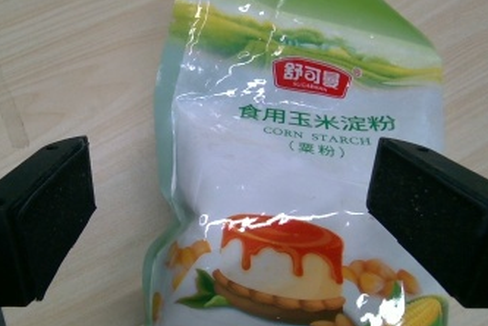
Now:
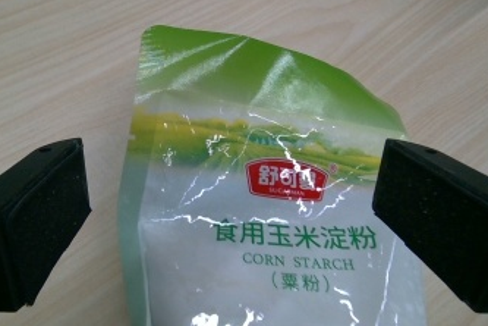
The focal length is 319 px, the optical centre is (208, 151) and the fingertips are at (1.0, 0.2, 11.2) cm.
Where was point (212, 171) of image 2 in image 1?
[241, 63]
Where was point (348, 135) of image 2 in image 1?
[373, 45]
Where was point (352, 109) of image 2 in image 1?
[377, 22]
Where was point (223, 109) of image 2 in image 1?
[254, 9]
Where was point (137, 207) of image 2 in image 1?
[172, 85]
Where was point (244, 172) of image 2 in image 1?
[270, 68]
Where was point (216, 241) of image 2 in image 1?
[240, 117]
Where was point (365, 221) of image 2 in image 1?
[386, 112]
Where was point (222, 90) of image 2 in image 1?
out of view
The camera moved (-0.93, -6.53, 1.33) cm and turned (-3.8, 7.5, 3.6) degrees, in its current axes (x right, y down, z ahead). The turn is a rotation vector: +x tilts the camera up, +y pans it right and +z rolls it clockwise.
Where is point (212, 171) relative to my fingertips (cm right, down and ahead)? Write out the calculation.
In image 1: (241, 63)
Lens distortion: small
With the camera's turn undone = (241, 63) rotated by (3.8, -7.5, -3.6) degrees = (193, 40)
Shift in y = 40 − 171 = -131 px
Pixels from centre = 40 − 151 = -111 px
Depth = (focal length × move down − pixels from centre × move ahead) / shift = (319 × (-6.53) − (-111) × 1.33) / (-131) = (-2083.07 − (-147.63)) / (-131) = -1935.44 / (-131) = 14.8 cm
Right of the camera = (x − centre x) × depth / focal length = (212 − 208) × 14.8 / 319 = 0.2 cm
Down from the camera = (y − centre y) × depth / focal length = (171 − 151) × 14.8 / 319 = 0.9 cm
From the fingertips = (right, down, depth) − fingertips = (0.2, 0.9, 14.8) − (1.0, 0.2, 11.2) = (-0.8, 0.7, 3.6) cm
If I closed now, would that point be between the fingertips? no
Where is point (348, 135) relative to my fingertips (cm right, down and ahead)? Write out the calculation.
In image 1: (373, 45)
Lens distortion: small
With the camera's turn undone = (373, 45) rotated by (3.8, -7.5, -3.6) degrees = (319, 19)
Shift in y = 19 − 135 = -116 px
Pixels from centre = 19 − 151 = -132 px
Depth = (focal length × move down − pixels from centre × move ahead) / shift = (319 × (-6.53) − (-132) × 1.33) / (-116) = (-2083.07 − (-175.56)) / (-116) = -1907.51 / (-116) = 16.4 cm
Right of the camera = (x − centre x) × depth / focal length = (348 − 208) × 16.4 / 319 = 7.2 cm
Down from the camera = (y − centre y) × depth / focal length = (135 − 151) × 16.4 / 319 = -0.8 cm
From the fingertips = (right, down, depth) − fingertips = (7.2, -0.8, 16.4) − (1.0, 0.2, 11.2) = (6.2, -1.0, 5.2) cm
If I closed now, would that point be between the fingertips? no
